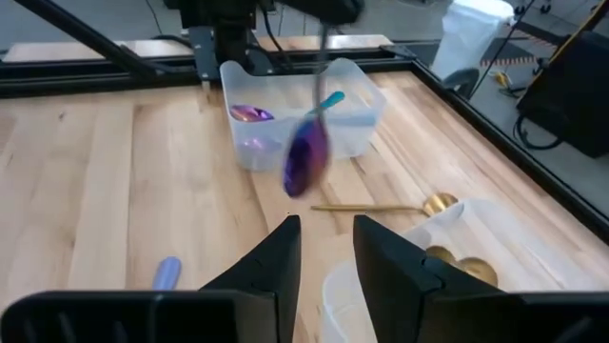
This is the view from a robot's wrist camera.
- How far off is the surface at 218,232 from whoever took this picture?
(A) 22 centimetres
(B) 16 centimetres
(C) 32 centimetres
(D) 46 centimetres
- (C)
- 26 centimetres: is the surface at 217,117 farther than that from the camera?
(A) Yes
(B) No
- (A)
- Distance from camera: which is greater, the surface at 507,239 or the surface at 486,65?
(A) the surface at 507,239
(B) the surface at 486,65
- (B)
